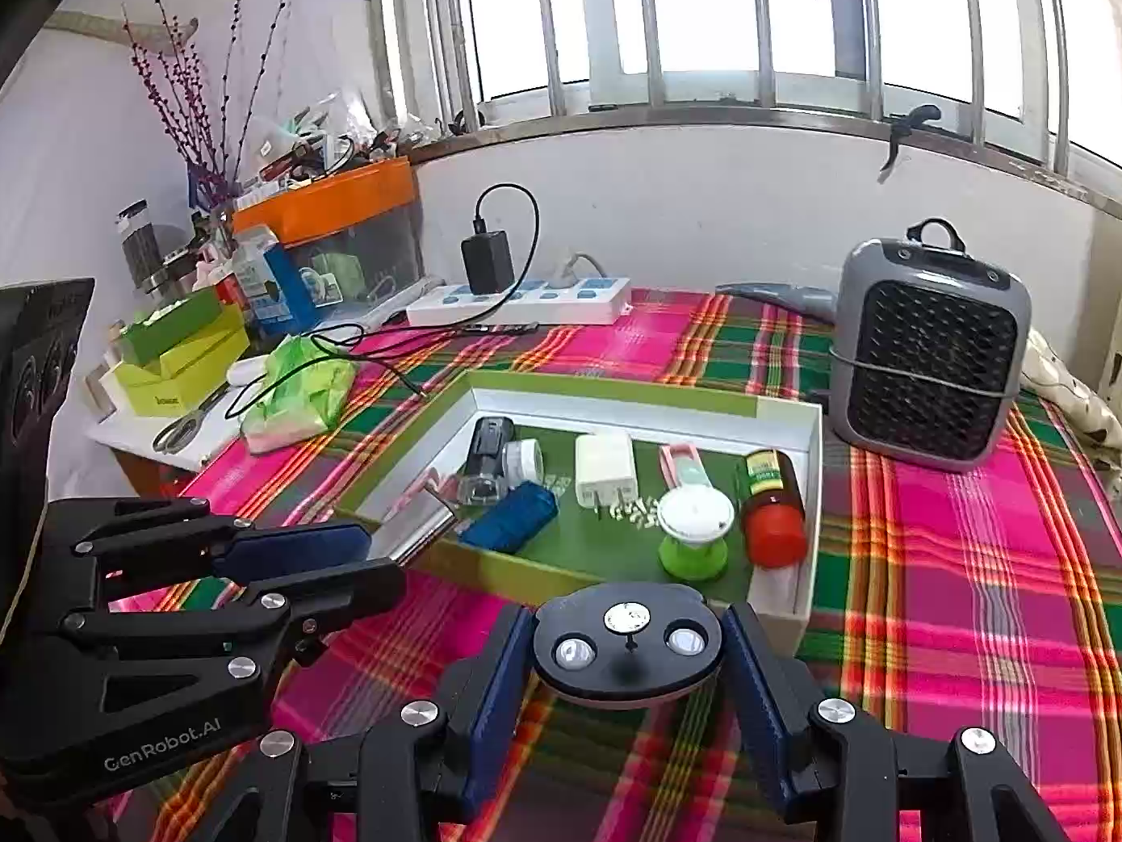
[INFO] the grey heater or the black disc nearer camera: The black disc
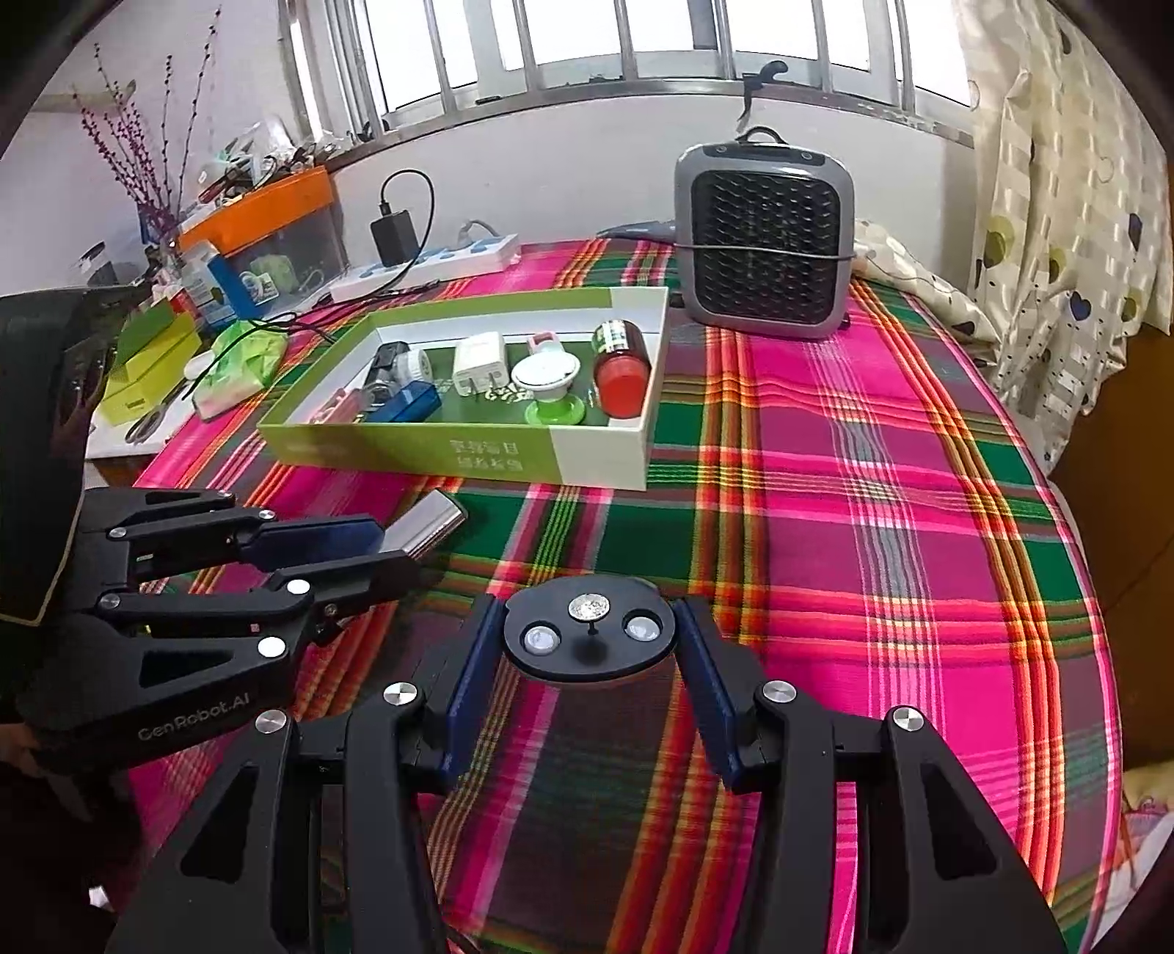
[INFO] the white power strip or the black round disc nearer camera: The black round disc
